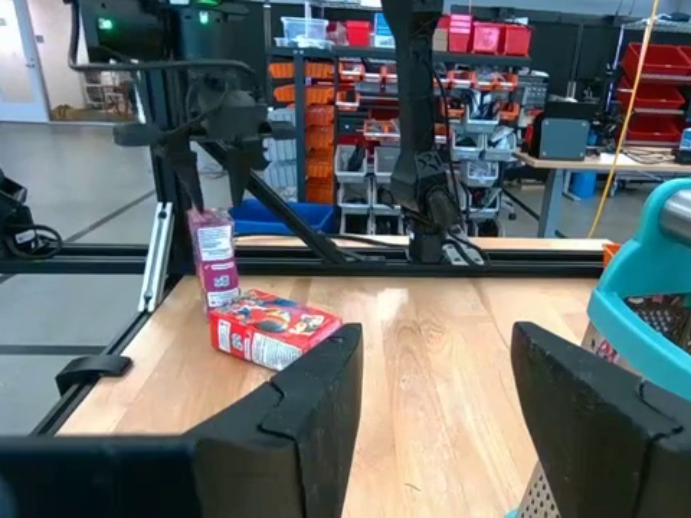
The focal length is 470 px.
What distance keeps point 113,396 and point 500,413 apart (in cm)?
35.4

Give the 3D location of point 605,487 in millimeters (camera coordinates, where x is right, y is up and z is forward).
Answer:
(38, -34, 65)

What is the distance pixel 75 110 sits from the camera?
5.316 meters

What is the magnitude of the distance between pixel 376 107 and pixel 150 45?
197.2 cm

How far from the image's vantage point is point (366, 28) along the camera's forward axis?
221.4 centimetres

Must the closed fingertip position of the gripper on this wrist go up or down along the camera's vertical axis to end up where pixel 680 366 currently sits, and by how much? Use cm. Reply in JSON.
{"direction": "down", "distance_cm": 2.1}

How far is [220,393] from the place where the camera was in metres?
0.446

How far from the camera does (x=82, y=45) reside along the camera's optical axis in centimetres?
44.7

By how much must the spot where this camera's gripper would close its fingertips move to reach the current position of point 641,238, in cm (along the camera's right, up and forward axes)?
(12.0, 2.9, 10.2)

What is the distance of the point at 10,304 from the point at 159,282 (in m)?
2.278

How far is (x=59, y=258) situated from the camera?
708 millimetres

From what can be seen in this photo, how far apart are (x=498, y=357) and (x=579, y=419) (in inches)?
17.83

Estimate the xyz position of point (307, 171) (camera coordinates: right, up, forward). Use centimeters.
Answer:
(-21.2, 50.0, 272.0)

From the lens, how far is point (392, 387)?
45.1 cm

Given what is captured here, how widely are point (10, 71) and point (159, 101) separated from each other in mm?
5813

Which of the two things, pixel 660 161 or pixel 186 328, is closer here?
pixel 186 328

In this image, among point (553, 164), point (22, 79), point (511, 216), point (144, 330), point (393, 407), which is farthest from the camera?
point (22, 79)

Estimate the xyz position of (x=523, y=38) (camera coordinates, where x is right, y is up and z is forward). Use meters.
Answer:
(0.793, 0.985, 2.004)

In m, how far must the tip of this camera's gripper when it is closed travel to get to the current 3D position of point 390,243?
0.691

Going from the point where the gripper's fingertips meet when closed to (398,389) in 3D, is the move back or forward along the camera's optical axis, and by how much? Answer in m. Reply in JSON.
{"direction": "forward", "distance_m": 0.341}

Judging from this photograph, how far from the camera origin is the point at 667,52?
4.009m

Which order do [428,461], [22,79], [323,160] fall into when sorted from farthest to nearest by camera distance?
[22,79] > [323,160] > [428,461]

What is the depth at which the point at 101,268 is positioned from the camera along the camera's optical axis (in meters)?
0.701

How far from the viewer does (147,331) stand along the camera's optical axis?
55.0cm

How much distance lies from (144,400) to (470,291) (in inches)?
16.78

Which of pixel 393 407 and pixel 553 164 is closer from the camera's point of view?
pixel 393 407

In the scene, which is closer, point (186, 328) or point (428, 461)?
point (428, 461)
